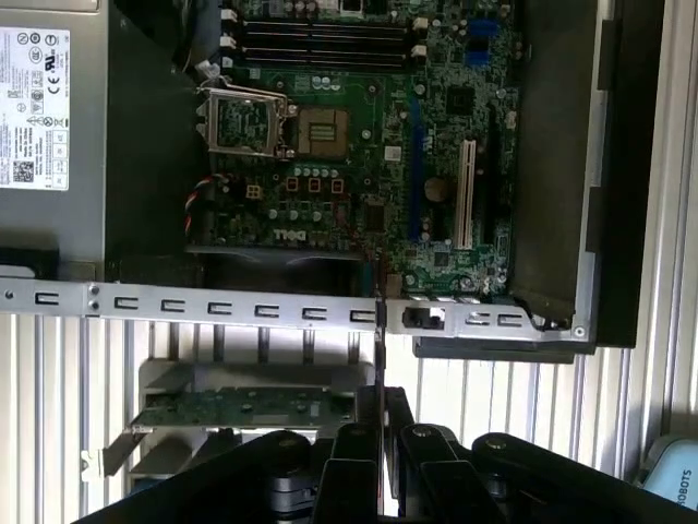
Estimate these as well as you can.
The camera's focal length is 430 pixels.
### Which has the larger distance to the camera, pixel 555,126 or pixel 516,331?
pixel 555,126

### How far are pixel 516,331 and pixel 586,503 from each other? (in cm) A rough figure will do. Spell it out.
twelve centimetres

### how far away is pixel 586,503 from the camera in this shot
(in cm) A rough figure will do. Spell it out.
eight centimetres

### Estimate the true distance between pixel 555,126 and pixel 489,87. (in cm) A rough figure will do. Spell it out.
eleven centimetres

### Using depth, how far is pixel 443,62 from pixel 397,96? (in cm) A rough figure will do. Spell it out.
five centimetres

